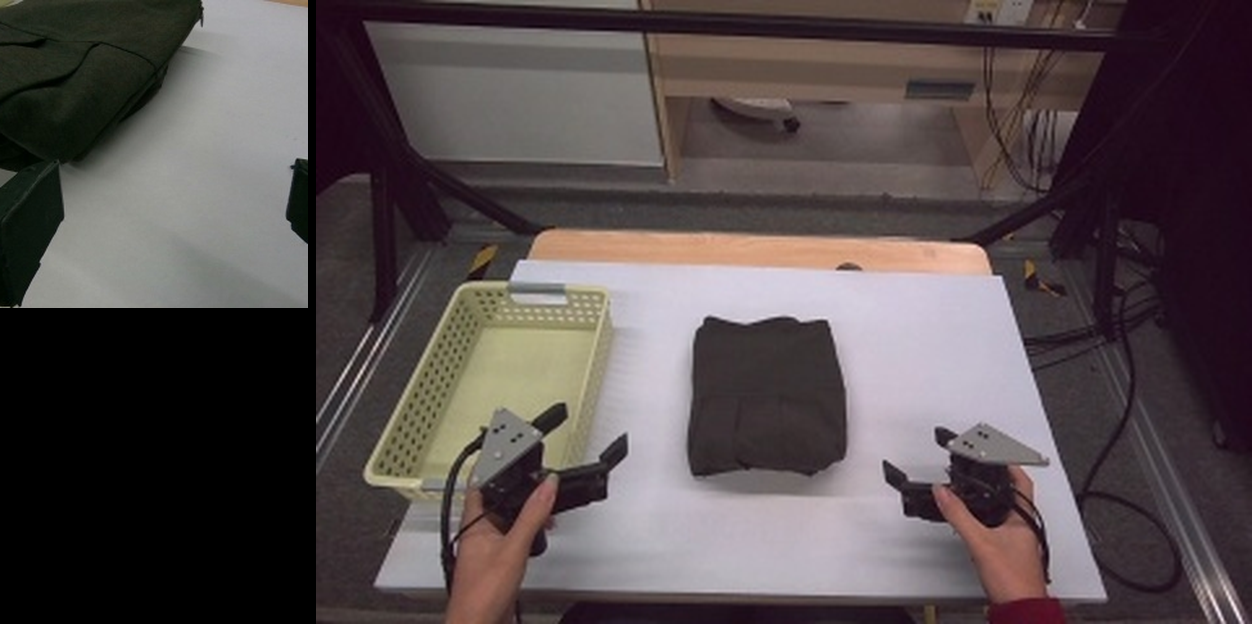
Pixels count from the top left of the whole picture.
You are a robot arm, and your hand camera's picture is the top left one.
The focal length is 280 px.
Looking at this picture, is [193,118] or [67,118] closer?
[67,118]

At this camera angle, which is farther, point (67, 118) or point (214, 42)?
point (214, 42)

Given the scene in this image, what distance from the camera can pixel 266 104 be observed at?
22.5 cm

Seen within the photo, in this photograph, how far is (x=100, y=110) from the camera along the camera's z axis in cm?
18.0

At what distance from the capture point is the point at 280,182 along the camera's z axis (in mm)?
174

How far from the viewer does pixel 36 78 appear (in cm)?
16.5

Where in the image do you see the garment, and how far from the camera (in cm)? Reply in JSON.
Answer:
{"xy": [39, 71], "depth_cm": 17.2}

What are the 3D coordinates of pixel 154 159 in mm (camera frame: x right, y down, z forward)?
(0, 4, 192)

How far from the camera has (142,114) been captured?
0.23 meters

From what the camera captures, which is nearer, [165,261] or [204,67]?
[165,261]

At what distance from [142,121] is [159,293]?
127 millimetres

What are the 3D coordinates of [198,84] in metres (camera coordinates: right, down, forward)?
(0.040, -0.063, 0.250)

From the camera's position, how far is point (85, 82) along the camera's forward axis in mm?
175

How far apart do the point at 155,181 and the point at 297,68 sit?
7.11 inches

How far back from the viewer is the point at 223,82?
249 mm

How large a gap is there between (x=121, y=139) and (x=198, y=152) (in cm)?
5.7

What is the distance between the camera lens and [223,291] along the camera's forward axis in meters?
0.13

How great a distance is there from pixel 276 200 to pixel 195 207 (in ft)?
0.16
